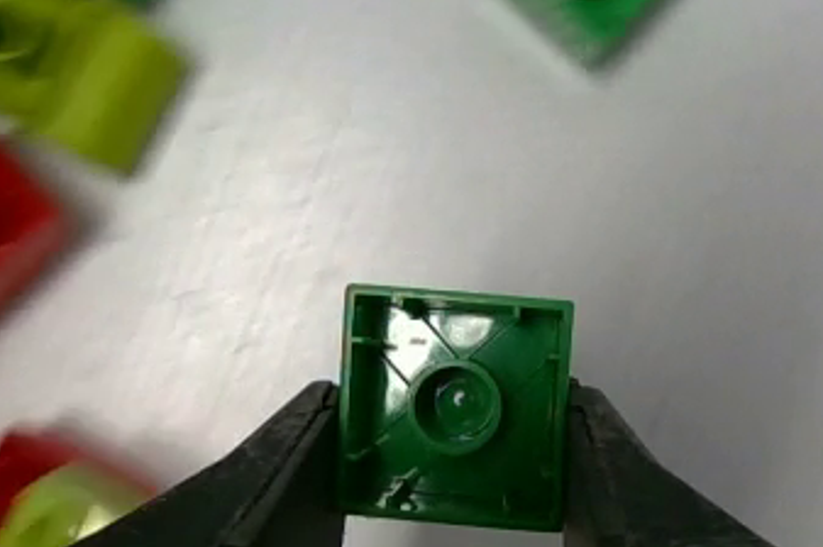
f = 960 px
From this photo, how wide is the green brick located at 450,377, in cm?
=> 3.1 cm.
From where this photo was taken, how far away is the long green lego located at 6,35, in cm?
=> 19.4 cm.
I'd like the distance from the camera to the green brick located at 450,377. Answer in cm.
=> 13.3 cm.
